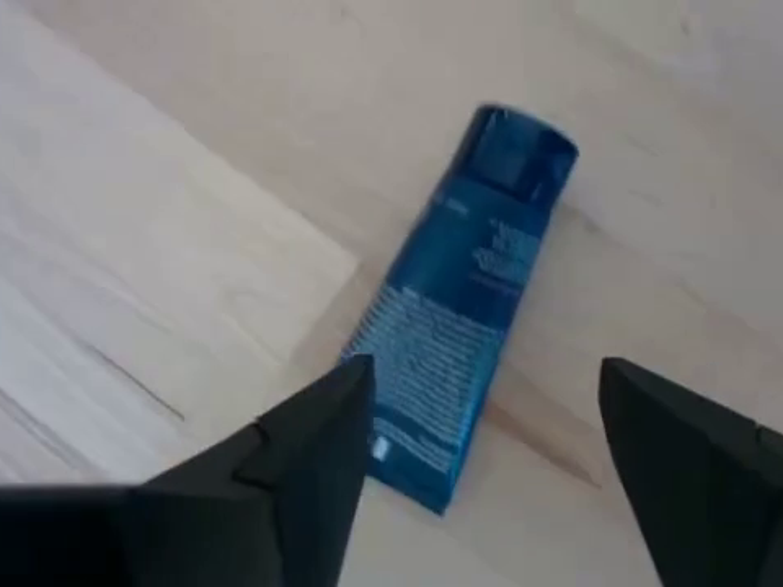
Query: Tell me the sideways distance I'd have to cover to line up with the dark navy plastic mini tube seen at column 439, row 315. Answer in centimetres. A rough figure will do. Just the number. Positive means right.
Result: -1
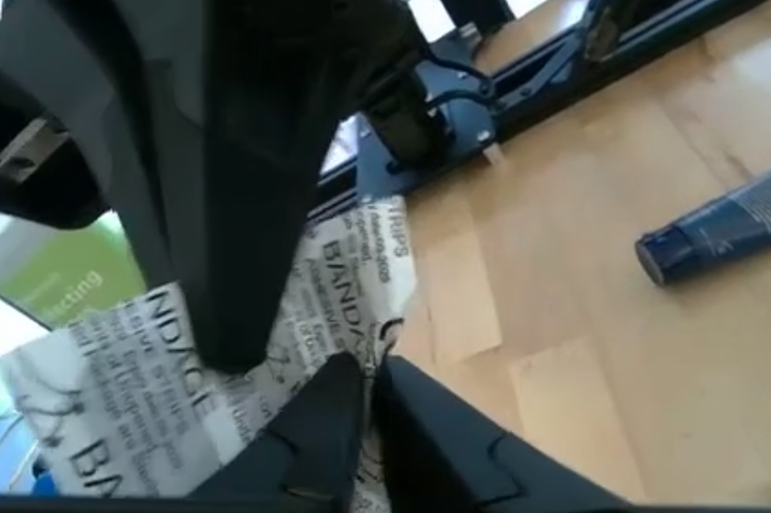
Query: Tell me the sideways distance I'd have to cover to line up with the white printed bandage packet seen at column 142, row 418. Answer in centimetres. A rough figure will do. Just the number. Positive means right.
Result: -4
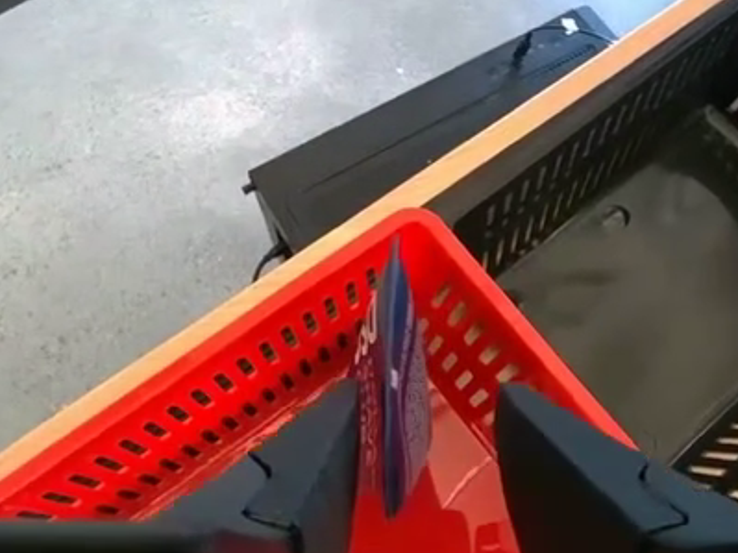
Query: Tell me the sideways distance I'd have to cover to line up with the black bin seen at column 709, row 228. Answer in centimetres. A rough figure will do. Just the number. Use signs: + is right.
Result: 11
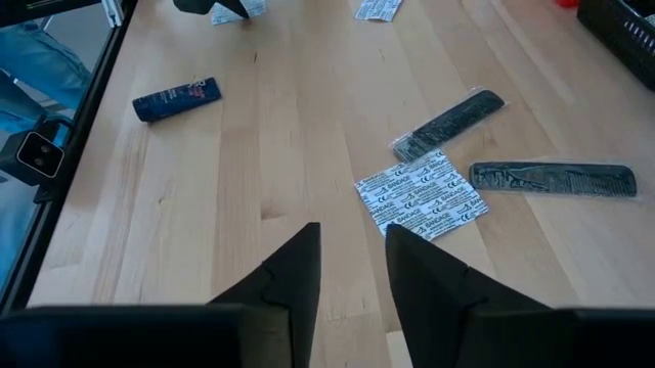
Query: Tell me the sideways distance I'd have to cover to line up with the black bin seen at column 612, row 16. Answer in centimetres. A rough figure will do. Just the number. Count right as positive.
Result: 28
